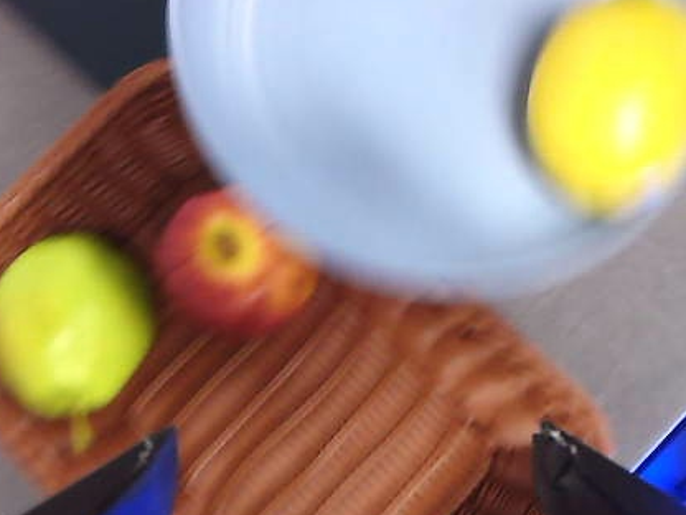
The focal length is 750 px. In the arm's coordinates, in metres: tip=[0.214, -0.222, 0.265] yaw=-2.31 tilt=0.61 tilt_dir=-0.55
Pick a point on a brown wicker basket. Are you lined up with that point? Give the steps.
Brown wicker basket: pixel (363, 497)
Where the gripper would land, going straight down: (424, 472)
Gap right in the picture ≈ -0.030 m
Gap up in the picture ≈ -0.012 m
Picture right, in the arm's axes = (cos(yaw), sin(yaw)) = (cos(-2.31), sin(-2.31)) = (-0.674, -0.739)
Picture up, in the arm's axes = (-sin(yaw), cos(yaw)) = (0.739, -0.674)
Move = gap right × picture right + gap up × picture up = -0.030 × (-0.674, -0.739) + (-0.012) × (0.739, -0.674) = (0.011, 0.030) m
Target = tip + move = (0.214, -0.222) + (0.011, 0.030) = (0.225, -0.192) m
Length of the move = √(0.011² + 0.030²) = 0.032 m
Lined up (within 0.02 m)? 0.032 ≥ 0.02, so no
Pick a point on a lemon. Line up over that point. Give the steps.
Lemon: pixel (620, 96)
Where the gripper would land, going straight down: (424, 472)
Gap right in the picture ≈ 0.075 m
Gap up in the picture ≈ 0.117 m
Picture right, in the arm's axes = (cos(yaw), sin(yaw)) = (cos(-2.31), sin(-2.31)) = (-0.674, -0.739)
Picture up, in the arm's axes = (-sin(yaw), cos(yaw)) = (0.739, -0.674)
Move = gap right × picture right + gap up × picture up = 0.075 × (-0.674, -0.739) + 0.117 × (0.739, -0.674) = (0.036, -0.134) m
Target = tip + move = (0.214, -0.222) + (0.036, -0.134) = (0.250, -0.356) m
Length of the move = √(0.036² + (-0.134)²) = 0.139 m
Lined up to begin with (within 0.02 m)? 0.139 ≥ 0.02, so no
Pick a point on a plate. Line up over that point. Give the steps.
Plate: pixel (363, 83)
Where the gripper would land, going straight down: (424, 472)
Gap right in the picture ≈ -0.012 m
Gap up in the picture ≈ 0.139 m
Picture right, in the arm's axes = (cos(yaw), sin(yaw)) = (cos(-2.31), sin(-2.31)) = (-0.674, -0.739)
Picture up, in the arm's axes = (-sin(yaw), cos(yaw)) = (0.739, -0.674)
Move = gap right × picture right + gap up × picture up = -0.012 × (-0.674, -0.739) + 0.139 × (0.739, -0.674) = (0.111, -0.085) m
Target = tip + move = (0.214, -0.222) + (0.111, -0.085) = (0.325, -0.307) m
Length of the move = √(0.111² + (-0.085)²) = 0.140 m
Lined up to begin with (within 0.02 m)? 0.140 ≥ 0.02, so no
